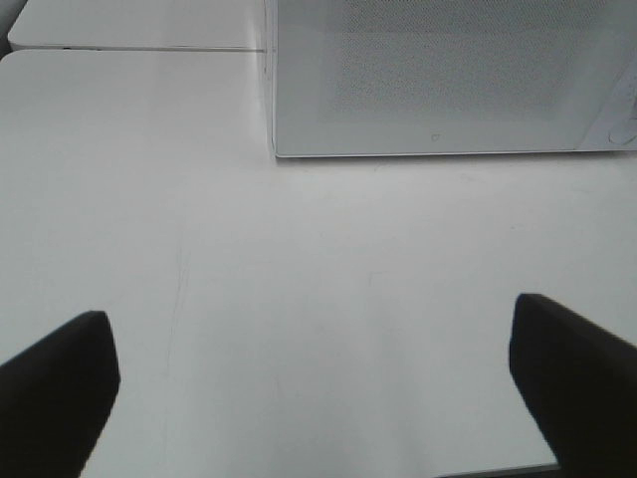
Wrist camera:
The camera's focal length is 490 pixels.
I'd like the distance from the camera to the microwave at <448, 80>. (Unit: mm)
489 millimeters
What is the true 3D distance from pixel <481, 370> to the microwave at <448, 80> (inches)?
10.8 inches
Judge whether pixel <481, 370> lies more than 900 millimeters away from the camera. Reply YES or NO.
NO
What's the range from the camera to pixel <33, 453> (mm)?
88 millimeters
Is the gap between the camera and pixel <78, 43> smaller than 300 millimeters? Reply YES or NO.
NO
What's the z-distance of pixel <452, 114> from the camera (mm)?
522 millimeters
